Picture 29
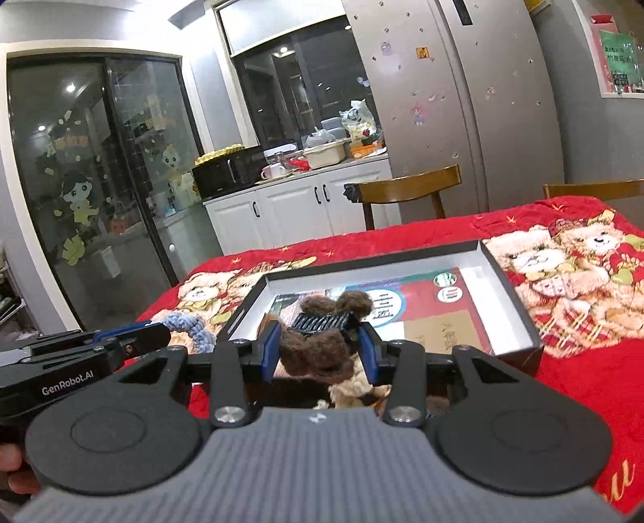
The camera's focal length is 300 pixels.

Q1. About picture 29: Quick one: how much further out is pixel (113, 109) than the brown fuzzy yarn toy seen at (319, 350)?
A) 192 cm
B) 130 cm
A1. B

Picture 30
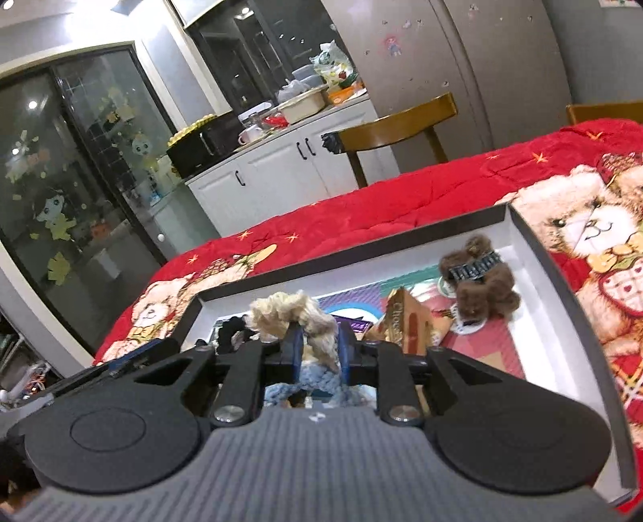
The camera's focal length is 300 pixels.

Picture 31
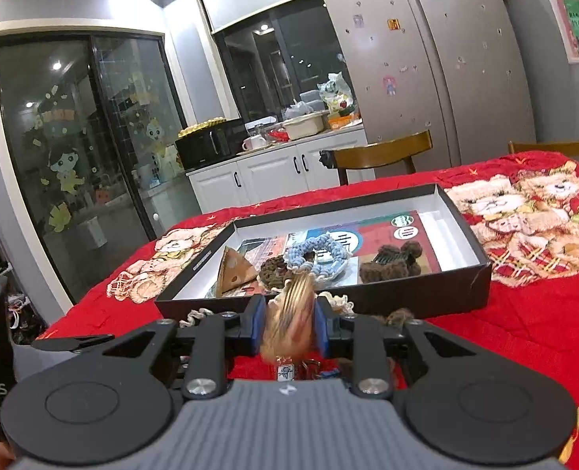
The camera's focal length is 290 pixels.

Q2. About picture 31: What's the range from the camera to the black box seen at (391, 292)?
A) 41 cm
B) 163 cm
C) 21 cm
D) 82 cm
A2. C

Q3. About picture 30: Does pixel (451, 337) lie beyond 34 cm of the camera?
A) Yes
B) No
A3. B

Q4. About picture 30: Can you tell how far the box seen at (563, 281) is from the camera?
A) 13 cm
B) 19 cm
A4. A

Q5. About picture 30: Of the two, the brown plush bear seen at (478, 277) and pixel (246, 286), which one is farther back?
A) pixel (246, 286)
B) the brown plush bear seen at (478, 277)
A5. A

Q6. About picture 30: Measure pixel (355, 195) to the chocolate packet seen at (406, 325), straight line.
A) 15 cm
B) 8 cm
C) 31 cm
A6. C

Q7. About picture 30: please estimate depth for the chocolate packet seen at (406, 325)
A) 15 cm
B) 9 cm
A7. A

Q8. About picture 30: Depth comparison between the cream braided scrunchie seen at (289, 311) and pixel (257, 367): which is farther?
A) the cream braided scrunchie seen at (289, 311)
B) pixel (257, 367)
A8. A

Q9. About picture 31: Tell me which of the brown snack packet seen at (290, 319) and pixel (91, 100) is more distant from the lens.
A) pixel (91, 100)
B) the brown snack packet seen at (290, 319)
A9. A

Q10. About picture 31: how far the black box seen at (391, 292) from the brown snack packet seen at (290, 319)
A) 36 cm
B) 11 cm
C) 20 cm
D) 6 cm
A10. B

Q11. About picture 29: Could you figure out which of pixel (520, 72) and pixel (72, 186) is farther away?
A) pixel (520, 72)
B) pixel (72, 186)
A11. B

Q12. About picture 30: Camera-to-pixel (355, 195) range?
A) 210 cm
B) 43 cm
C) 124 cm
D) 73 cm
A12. B

